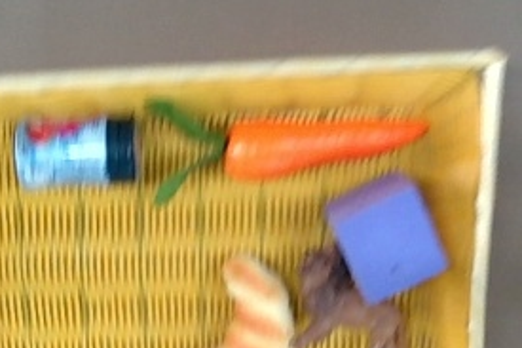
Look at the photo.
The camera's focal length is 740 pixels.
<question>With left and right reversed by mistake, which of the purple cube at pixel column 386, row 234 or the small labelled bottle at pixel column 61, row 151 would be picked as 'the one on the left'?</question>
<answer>The purple cube</answer>
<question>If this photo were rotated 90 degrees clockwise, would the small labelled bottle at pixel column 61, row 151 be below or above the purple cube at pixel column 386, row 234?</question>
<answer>Above</answer>
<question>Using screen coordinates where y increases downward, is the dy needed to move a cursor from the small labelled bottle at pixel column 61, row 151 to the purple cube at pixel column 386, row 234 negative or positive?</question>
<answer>Positive</answer>
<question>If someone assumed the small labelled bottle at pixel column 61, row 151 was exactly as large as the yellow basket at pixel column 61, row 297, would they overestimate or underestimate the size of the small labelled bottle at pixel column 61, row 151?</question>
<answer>Overestimate</answer>
